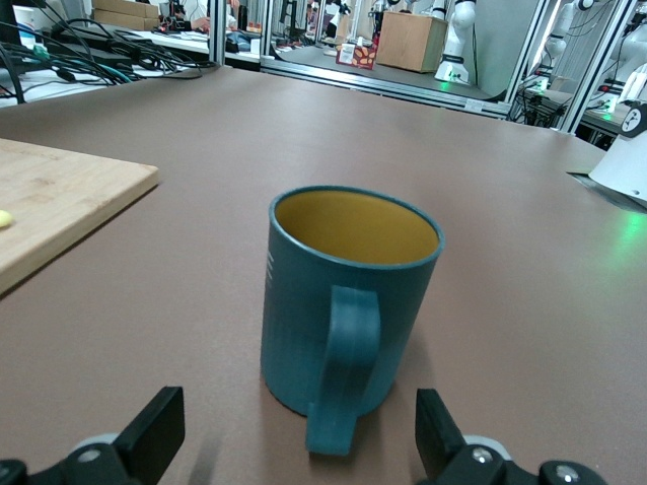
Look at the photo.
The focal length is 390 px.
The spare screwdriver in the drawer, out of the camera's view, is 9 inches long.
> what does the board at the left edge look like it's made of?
Light wood, maybe bamboo
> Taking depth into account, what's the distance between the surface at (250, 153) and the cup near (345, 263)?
44.1 cm.
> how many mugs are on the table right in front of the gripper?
One mug
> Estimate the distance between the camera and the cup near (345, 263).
14.2 cm.
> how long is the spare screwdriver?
9 inches
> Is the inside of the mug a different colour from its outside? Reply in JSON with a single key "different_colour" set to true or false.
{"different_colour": true}
